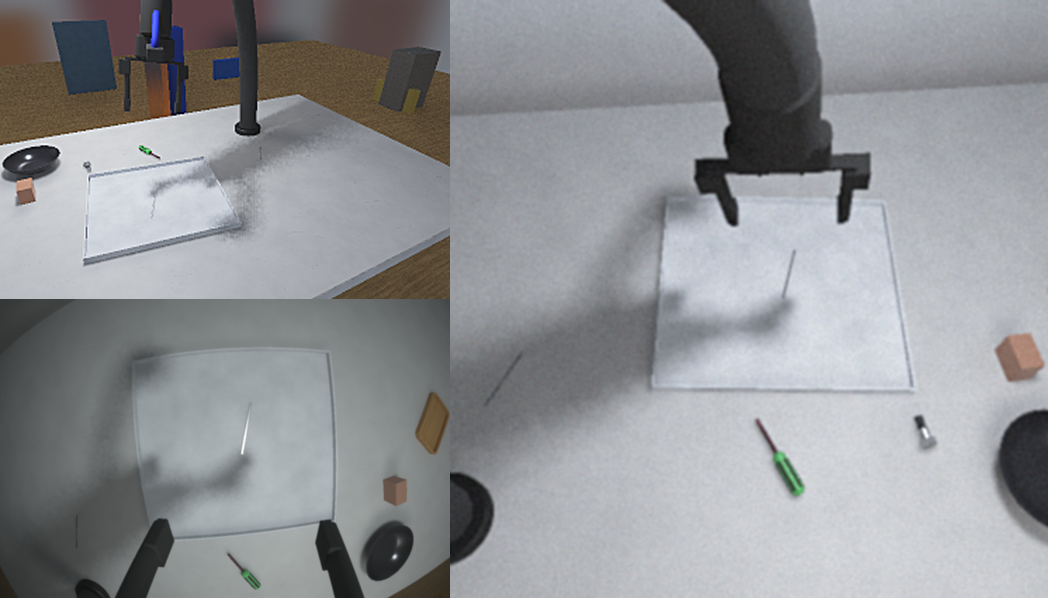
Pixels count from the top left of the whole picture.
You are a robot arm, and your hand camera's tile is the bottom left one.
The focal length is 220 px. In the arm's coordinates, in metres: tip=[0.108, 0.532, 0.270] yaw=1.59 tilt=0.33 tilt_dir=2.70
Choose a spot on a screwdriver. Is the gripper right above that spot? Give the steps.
Screwdriver: at (246, 575)
Spot straight below the gripper: (231, 472)
Offset right in the image ≈ 0.018 m
Offset up in the image ≈ -0.183 m
Image right, in the arm's axes = (cos(yaw), sin(yaw)) = (cos(1.59), sin(1.59)) = (-0.019, 1.000)
Image up, in the arm's axes = (-sin(yaw), cos(yaw)) = (-1.000, -0.019)
Move = offset right · image right + offset up · image up = 0.018 · (-0.019, 1.000) + (-0.183) · (-1.000, -0.019) = (0.183, 0.021) m
Goal = tip + move = (0.108, 0.532) + (0.183, 0.021) = (0.291, 0.553) m
Length of the move = √(0.183² + 0.021²) = 0.184 m
Lined up (within 0.02 m)? 0.184 ≥ 0.02, so no
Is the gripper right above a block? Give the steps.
Block: at (395, 490)
Spot straight below the gripper: (231, 472)
Offset right in the image ≈ 0.291 m
Offset up in the image ≈ -0.036 m
Image right, in the arm's axes = (cos(yaw), sin(yaw)) = (cos(1.59), sin(1.59)) = (-0.019, 1.000)
Image up, in the arm's axes = (-sin(yaw), cos(yaw)) = (-1.000, -0.019)
Move = offset right · image right + offset up · image up = 0.291 · (-0.019, 1.000) + (-0.036) · (-1.000, -0.019) = (0.030, 0.292) m
Goal = tip + move = (0.108, 0.532) + (0.030, 0.292) = (0.138, 0.824) m
Length of the move = √(0.030² + 0.292²) = 0.294 m
Lined up (within 0.02 m)? 0.294 ≥ 0.02, so no
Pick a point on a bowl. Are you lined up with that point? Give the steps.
Bowl: at (389, 552)
Spot straight below the gripper: (231, 472)
Offset right in the image ≈ 0.347 m
Offset up in the image ≈ -0.200 m
Image right, in the arm's axes = (cos(yaw), sin(yaw)) = (cos(1.59), sin(1.59)) = (-0.019, 1.000)
Image up, in the arm's axes = (-sin(yaw), cos(yaw)) = (-1.000, -0.019)
Move = offset right · image right + offset up · image up = 0.347 · (-0.019, 1.000) + (-0.200) · (-1.000, -0.019) = (0.193, 0.351) m
Goal = tip + move = (0.108, 0.532) + (0.193, 0.351) = (0.301, 0.883) m
Length of the move = √(0.193² + 0.351²) = 0.401 m
Lined up (within 0.02 m)? 0.401 ≥ 0.02, so no
